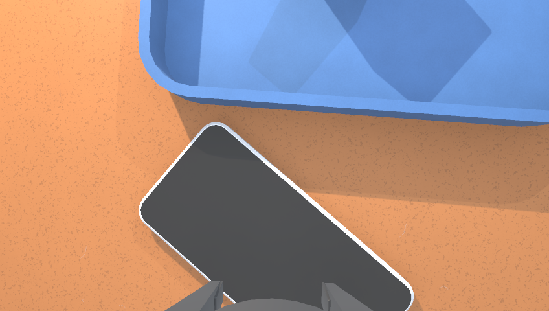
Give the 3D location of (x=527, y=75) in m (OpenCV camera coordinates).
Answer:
(0.146, -0.046, 0.175)

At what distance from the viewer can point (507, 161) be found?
17.9cm

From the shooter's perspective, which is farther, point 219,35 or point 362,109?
point 219,35

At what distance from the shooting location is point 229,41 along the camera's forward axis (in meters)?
0.183

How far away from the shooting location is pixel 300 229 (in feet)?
0.580

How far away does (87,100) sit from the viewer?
191 millimetres

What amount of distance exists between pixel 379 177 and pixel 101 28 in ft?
0.643

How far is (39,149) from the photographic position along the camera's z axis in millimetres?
193

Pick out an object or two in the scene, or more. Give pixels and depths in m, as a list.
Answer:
- phone (261, 229): 0.178 m

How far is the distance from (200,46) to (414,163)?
14.7 centimetres

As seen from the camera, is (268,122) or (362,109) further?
(268,122)

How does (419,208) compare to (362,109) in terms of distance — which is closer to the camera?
(362,109)

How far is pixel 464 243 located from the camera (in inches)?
7.10

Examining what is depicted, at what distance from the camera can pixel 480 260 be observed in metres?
0.180

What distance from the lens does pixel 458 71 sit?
17.7 centimetres

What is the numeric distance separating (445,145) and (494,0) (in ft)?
0.288

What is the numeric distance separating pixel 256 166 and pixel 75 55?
135 mm

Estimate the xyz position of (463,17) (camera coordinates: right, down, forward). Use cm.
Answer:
(11.0, -8.1, 17.6)
